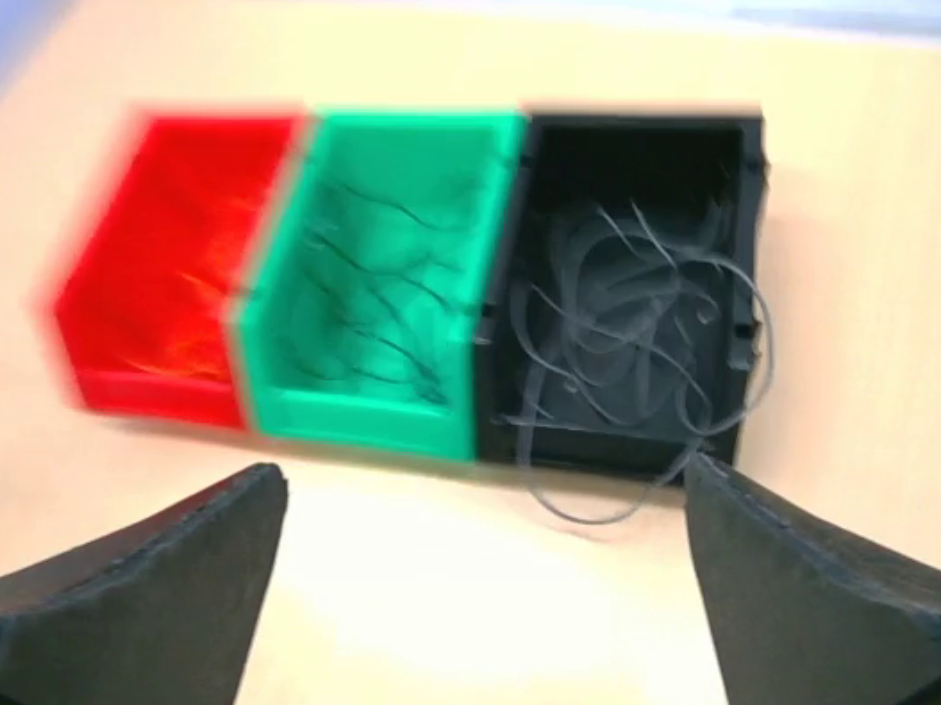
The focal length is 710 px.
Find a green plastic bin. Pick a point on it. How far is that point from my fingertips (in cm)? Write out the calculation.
Where the fingertips would meet: at (482, 476), depth ≈ 14.9 cm
Green plastic bin: at (358, 316), depth ≈ 41.7 cm
Ahead = object depth - fingertip depth = 41.7 - 14.9 = 26.8 cm
Right of the fingertips ≈ -8.3 cm
Down from the fingertips ≈ -6.0 cm
Distance = sqrt(ahead^2 + right^2 + down^2) = sqrt(26.8^2 + (-8.3)^2 + (-6.0)^2) = 28.7 cm
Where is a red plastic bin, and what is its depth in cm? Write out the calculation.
Location: (156, 277)
Opposite edges: (139, 416), (200, 116)
Apparent size = sqrt((200 - 139)^2 + (416 - 116)^2) = 306 px
Physical size ≈ 18.3 cm
Distance from the camera = focal length * physical size / apparent size = 710 * 18.3 / 306 = 42.5 cm
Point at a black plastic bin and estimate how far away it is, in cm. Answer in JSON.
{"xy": [588, 166], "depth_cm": 39.1}
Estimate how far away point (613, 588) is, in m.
0.333
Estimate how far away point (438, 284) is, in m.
0.427
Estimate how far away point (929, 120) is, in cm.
41.9
